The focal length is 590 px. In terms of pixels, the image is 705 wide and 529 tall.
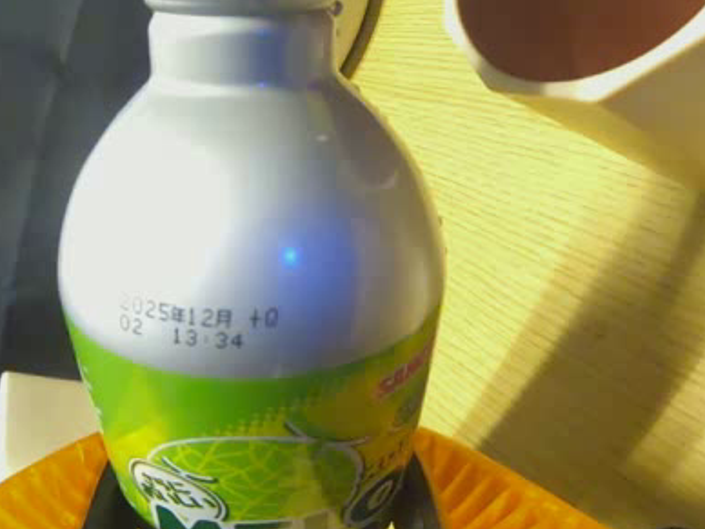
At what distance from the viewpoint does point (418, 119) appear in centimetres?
30.4

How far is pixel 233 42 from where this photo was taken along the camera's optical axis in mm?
73

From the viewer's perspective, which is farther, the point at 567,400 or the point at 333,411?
the point at 567,400

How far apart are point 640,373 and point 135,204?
0.563ft

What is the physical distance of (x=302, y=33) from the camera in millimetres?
75

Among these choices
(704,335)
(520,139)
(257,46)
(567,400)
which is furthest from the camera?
(520,139)

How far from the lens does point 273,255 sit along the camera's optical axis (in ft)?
0.24

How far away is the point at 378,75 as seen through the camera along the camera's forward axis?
1.118ft

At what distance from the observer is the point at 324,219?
0.08 meters

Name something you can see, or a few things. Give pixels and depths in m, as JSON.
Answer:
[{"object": "cream mug", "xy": [660, 0], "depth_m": 0.141}, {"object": "melon soda bottle", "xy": [249, 286], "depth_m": 0.075}]

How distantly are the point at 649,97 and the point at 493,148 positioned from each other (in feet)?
0.57

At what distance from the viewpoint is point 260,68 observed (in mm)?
75

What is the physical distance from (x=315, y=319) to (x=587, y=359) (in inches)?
6.05

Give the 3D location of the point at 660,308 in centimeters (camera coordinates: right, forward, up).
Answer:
(10.3, 17.9, -1.9)

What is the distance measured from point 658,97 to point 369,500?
0.325ft

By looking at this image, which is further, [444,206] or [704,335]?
[444,206]

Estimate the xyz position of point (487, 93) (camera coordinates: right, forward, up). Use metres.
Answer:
(0.066, 0.264, 0.090)

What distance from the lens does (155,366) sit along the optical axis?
0.08m
